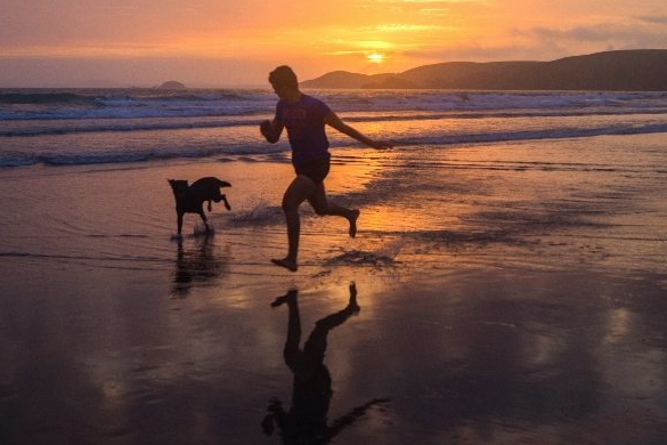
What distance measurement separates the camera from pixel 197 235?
352 inches

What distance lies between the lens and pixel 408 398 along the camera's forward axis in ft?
13.8

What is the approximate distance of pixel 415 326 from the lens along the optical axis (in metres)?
5.44

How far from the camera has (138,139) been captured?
22.6 metres

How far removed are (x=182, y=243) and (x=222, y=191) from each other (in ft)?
13.9

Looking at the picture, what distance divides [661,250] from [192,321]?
4.66 metres

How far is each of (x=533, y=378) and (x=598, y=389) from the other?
1.16ft

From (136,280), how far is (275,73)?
212 cm

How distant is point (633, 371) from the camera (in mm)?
4533

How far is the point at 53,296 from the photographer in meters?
6.37

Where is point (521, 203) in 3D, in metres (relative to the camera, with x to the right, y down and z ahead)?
(2.55, -0.26, 10.88)

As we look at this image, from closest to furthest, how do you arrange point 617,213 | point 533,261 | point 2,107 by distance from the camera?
point 533,261 → point 617,213 → point 2,107

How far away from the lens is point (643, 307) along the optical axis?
5.80 metres

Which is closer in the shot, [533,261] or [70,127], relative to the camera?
[533,261]

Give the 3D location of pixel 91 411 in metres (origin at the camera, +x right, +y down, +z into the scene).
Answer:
(-1.21, 0.94, 4.11)

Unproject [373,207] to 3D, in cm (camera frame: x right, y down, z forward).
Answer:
(53, -21, 1068)

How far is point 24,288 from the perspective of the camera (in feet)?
21.7

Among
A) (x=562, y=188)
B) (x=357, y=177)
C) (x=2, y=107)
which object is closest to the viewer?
(x=562, y=188)

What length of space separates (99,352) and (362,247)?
3.60 meters

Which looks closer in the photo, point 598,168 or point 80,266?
point 80,266

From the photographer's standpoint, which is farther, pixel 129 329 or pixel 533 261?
pixel 533 261

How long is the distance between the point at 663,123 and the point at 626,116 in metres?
5.79

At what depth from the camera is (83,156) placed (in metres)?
17.3
